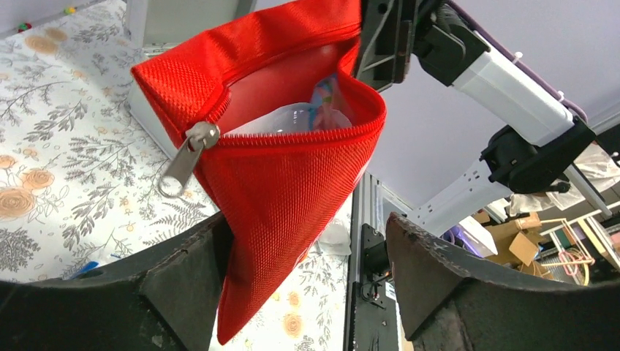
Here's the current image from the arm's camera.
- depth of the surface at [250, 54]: 127 mm
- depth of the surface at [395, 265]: 129 mm
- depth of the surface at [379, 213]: 874 mm
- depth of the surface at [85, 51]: 550 mm
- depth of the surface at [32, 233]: 363 mm
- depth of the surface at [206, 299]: 113 mm
